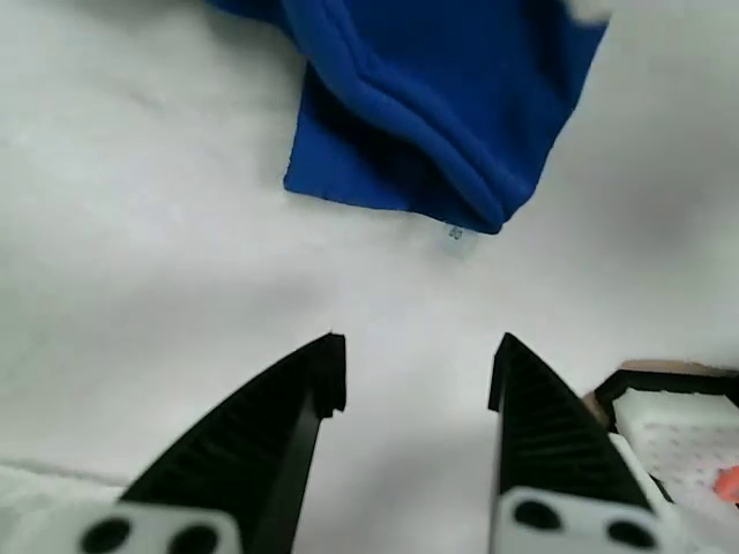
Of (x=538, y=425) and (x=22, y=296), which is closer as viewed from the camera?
(x=538, y=425)

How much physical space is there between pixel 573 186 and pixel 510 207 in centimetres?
2.4

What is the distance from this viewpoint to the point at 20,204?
0.537 ft

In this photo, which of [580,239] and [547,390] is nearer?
[547,390]

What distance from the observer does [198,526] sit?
2.86 inches

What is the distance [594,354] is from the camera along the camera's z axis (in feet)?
0.698

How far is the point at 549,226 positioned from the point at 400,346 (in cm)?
7.1

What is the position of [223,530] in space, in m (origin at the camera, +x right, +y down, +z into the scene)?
(-0.020, 0.035, 0.072)

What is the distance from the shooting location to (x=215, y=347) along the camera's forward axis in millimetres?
195

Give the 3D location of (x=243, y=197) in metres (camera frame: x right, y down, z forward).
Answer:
(-0.041, -0.026, 0.169)

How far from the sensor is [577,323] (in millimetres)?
205

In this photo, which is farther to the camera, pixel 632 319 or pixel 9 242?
pixel 632 319

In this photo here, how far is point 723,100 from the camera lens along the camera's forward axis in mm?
169

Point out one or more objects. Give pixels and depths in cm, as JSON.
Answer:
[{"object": "blue shirt", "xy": [439, 105], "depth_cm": 15.8}]

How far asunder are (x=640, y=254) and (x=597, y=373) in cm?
5.4

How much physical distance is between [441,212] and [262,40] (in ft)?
0.249

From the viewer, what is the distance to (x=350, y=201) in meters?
0.171

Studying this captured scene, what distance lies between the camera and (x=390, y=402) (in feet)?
0.708
